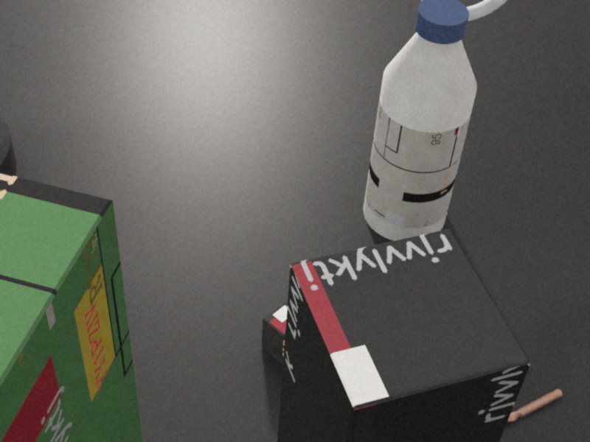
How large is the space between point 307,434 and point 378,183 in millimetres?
266

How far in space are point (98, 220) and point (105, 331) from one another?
4.1 centimetres

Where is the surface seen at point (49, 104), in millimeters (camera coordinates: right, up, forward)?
(-193, 92, 739)

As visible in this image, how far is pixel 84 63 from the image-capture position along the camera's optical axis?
777 millimetres

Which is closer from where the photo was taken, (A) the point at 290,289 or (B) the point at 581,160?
(A) the point at 290,289

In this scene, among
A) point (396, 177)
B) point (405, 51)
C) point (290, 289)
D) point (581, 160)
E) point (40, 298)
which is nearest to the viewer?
point (40, 298)

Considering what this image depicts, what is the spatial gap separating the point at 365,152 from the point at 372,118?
4.0 cm

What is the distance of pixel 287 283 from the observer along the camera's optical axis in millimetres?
625

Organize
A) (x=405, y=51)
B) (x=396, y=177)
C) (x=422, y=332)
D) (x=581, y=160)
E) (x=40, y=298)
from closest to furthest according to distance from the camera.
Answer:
(x=40, y=298) → (x=422, y=332) → (x=405, y=51) → (x=396, y=177) → (x=581, y=160)

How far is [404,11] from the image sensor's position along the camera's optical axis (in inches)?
33.63

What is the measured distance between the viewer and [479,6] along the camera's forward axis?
666 millimetres

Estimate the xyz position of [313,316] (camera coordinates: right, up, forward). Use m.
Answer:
(0.007, -0.036, 0.351)

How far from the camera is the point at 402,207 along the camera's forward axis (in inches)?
24.91

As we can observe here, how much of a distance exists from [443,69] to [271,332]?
188mm

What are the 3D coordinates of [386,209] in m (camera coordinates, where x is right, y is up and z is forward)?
(0.062, 0.008, 0.641)

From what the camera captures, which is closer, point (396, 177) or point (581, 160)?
point (396, 177)

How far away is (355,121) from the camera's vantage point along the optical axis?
74.4cm

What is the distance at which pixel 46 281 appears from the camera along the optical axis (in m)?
0.230

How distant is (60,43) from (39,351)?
61.2cm

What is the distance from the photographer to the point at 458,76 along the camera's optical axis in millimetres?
568

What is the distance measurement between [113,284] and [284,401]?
0.181 meters

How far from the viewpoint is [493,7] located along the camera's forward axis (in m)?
0.667
